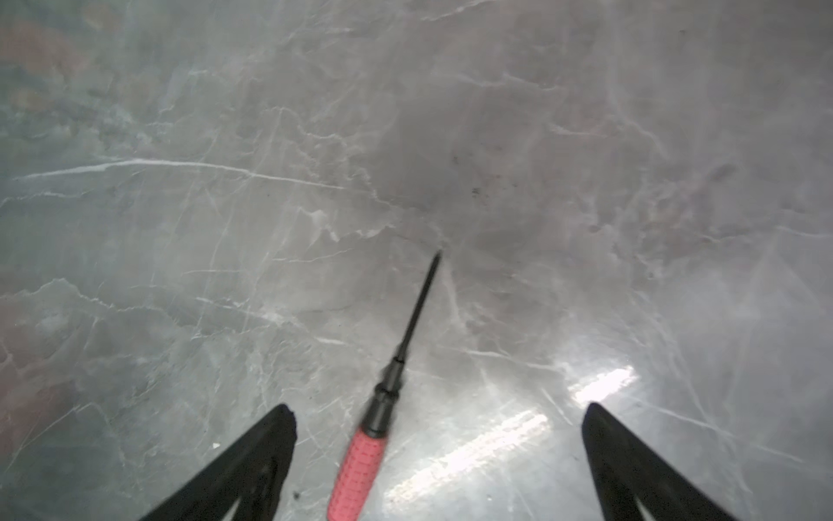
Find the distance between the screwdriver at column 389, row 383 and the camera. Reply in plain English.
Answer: Along the camera's viewing axis, the screwdriver at column 389, row 383 is 177 millimetres out.
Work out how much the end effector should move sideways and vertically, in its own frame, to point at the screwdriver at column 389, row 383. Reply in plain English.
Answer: The alignment correction needed for the screwdriver at column 389, row 383 in the gripper frame is 22 millimetres left and 55 millimetres down.
